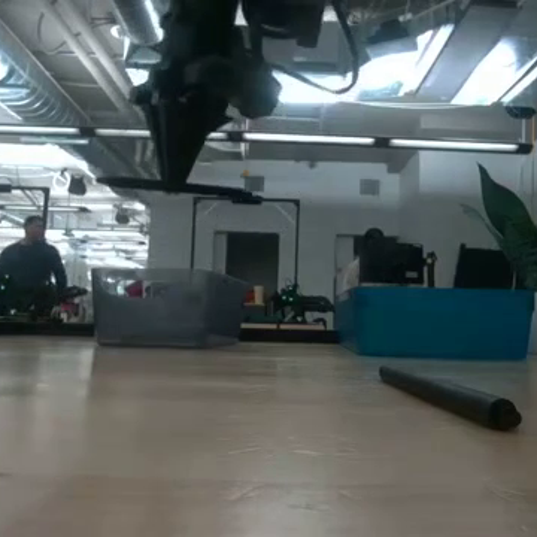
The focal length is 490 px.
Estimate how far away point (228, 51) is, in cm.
42.0
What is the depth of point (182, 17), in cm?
38.9
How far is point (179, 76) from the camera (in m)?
0.358
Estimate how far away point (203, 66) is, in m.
0.336
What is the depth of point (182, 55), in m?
0.397
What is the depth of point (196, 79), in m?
0.338
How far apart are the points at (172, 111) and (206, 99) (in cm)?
3.0
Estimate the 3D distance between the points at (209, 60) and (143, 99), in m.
0.181
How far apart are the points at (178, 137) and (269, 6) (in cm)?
13.2
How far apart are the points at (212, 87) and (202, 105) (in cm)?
5.7
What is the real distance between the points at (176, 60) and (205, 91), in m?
0.038
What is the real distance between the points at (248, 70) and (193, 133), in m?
0.088
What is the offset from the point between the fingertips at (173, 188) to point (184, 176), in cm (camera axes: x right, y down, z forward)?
1.1, -0.9, -0.8
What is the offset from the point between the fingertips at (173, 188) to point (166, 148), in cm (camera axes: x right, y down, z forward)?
0.0, -3.0, -2.6
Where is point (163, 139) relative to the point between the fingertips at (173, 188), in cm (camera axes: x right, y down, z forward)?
-0.3, -3.7, -2.5
